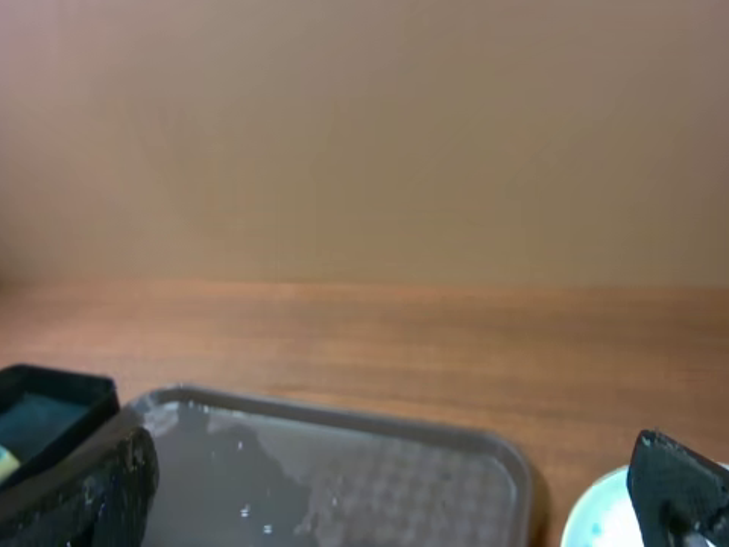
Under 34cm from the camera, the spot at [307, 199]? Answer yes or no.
no
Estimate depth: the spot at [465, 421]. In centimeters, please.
43.6cm
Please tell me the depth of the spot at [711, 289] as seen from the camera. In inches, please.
21.6in
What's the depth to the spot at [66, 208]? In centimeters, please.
81.6cm
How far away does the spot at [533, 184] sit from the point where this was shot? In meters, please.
0.558m
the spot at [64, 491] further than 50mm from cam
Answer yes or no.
yes
